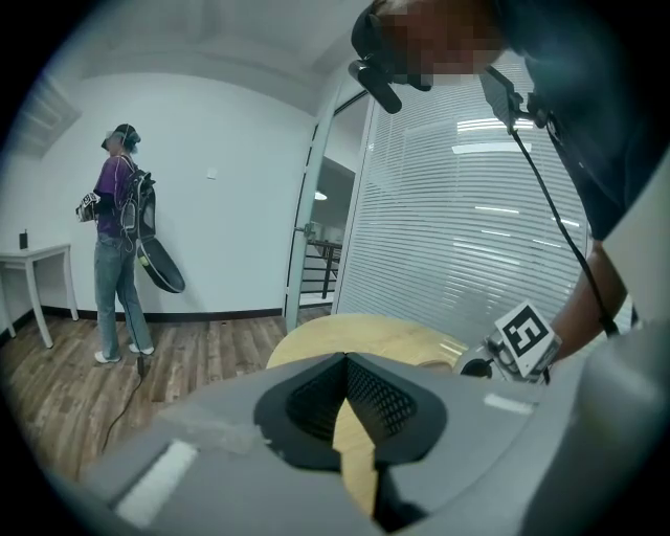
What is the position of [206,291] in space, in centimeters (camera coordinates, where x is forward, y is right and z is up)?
(127.5, -126.0, -22.1)

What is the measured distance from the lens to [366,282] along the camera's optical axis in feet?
2.829

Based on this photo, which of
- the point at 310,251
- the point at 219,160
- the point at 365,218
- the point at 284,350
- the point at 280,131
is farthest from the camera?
the point at 310,251

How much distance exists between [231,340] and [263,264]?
80.4 cm

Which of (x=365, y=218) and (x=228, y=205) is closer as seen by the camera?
(x=365, y=218)

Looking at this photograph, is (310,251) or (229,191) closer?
(229,191)

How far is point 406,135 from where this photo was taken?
2.167 feet

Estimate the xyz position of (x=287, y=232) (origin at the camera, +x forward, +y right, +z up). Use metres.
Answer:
(1.645, -0.532, 0.391)

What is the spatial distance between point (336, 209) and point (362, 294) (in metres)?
1.647

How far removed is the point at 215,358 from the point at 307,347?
1138 mm

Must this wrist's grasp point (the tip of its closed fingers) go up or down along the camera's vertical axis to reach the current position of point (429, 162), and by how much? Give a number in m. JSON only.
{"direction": "up", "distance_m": 0.546}

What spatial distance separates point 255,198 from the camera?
54.04 inches

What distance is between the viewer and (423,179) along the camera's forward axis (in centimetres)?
61.9

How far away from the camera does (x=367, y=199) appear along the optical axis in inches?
34.18

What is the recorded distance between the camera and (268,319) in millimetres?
1667

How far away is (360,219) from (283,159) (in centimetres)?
120.9

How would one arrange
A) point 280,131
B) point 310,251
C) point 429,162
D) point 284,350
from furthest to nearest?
1. point 310,251
2. point 280,131
3. point 429,162
4. point 284,350

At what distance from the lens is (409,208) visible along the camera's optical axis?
67.8cm

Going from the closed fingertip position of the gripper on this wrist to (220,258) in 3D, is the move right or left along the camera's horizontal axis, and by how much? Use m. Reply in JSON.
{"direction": "left", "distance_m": 1.113}

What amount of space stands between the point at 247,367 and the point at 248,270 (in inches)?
36.31

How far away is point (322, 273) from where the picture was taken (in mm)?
2427

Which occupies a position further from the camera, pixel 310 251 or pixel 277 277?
pixel 310 251

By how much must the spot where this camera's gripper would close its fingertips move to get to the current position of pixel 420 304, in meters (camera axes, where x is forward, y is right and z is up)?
(0.519, 0.355, -0.100)

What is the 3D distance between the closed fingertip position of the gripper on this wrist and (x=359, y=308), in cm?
80.9

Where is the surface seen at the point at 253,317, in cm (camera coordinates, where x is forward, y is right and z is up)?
(161.3, -92.7, -54.9)

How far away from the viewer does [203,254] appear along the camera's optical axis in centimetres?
120.3

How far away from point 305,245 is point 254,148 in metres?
1.266
